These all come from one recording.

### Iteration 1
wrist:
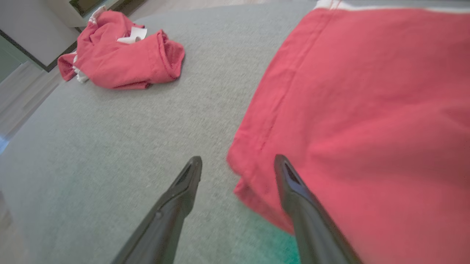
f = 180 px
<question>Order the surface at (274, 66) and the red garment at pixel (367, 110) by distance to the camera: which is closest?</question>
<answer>The red garment at pixel (367, 110)</answer>
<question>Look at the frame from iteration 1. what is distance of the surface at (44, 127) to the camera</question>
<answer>About 28.5cm</answer>

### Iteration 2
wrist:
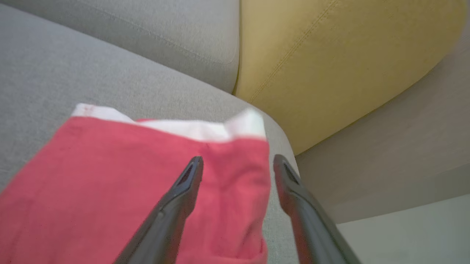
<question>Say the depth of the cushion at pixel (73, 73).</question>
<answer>About 18.0cm</answer>
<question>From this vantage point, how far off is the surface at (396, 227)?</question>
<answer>About 50.2cm</answer>

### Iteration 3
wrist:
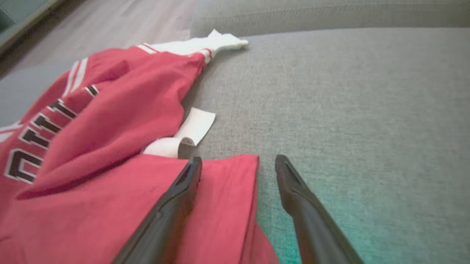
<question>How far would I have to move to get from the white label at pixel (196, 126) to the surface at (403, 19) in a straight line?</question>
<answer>About 39.0cm</answer>
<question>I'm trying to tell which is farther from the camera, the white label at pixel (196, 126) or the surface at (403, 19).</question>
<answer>The surface at (403, 19)</answer>
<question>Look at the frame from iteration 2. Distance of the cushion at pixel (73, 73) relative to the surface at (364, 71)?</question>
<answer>About 45.2cm</answer>
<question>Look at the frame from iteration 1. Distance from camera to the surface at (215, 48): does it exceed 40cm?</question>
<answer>No</answer>
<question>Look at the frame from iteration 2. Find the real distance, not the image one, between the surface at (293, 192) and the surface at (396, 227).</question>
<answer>About 64.8cm</answer>
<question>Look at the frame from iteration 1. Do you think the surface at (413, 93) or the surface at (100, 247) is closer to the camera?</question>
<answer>The surface at (413, 93)</answer>
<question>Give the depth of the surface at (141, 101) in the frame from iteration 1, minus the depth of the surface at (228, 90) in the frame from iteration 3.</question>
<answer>4.9cm</answer>
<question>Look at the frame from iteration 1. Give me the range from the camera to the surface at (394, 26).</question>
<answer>About 9.4cm</answer>
